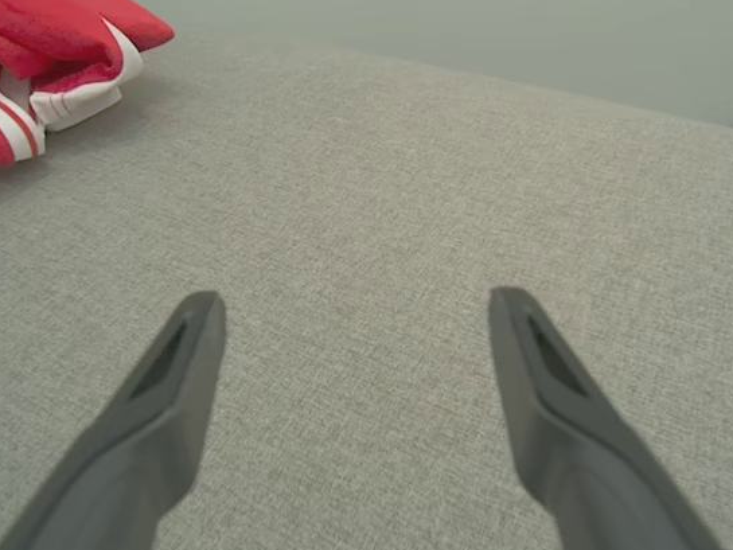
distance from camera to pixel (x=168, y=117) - 39.0 cm
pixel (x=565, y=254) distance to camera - 28.8 cm
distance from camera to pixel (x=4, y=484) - 21.7 cm
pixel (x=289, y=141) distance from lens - 36.3 cm
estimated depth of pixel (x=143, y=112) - 39.7 cm
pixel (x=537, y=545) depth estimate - 19.6 cm
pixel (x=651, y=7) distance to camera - 70.3 cm
